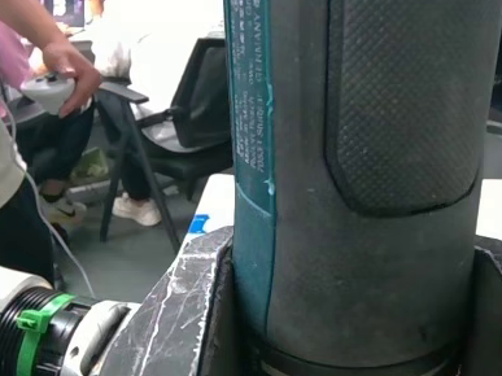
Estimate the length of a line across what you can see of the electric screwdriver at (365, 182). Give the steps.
Real span ≈ 3.3 cm
Edges: (236, 182), (479, 182)
Span in the image = 479 - 236 = 243 px
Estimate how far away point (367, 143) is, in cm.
6.0
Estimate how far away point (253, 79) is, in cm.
6.3
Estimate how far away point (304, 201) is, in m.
0.063
